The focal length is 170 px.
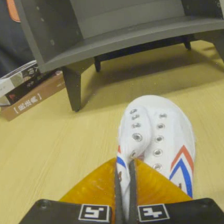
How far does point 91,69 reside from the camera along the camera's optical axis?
579 millimetres

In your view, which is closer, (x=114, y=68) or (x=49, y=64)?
(x=49, y=64)

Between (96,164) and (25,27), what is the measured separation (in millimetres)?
278

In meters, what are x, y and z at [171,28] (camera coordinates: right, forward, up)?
(0.098, 0.231, 0.157)

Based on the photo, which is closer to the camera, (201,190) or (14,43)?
(201,190)

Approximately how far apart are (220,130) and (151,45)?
51.9 cm

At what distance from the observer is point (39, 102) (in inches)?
18.60

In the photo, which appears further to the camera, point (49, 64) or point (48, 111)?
point (48, 111)

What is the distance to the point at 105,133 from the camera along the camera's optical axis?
27.4cm

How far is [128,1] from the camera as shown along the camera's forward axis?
40.2 cm

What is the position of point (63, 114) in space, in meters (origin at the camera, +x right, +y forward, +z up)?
(-0.107, 0.363, -0.009)

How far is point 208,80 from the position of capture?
30.3 centimetres

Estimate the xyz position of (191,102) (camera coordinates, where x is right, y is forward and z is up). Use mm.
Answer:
(138, 268, 16)

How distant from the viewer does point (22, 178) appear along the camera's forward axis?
229 mm

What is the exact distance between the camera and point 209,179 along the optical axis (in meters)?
0.147

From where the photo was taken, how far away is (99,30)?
0.475m

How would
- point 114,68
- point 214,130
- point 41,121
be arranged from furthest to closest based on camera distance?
1. point 114,68
2. point 41,121
3. point 214,130

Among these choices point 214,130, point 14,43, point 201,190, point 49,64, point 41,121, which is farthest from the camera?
point 14,43

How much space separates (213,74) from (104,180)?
34.5 cm

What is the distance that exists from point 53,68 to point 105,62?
0.369 metres

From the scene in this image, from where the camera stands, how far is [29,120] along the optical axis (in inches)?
15.63

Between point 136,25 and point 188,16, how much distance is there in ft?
0.531

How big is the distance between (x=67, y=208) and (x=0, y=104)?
0.508 m
